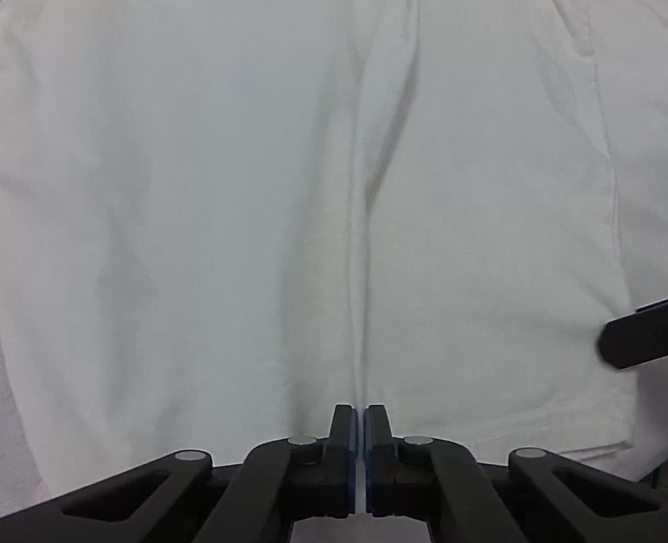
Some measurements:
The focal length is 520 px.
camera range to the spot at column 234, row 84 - 0.236 m
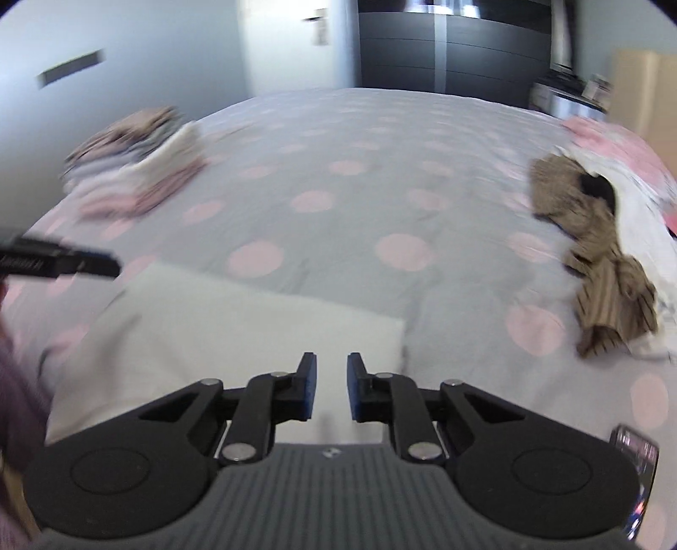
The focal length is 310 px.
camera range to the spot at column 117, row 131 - 0.442 m
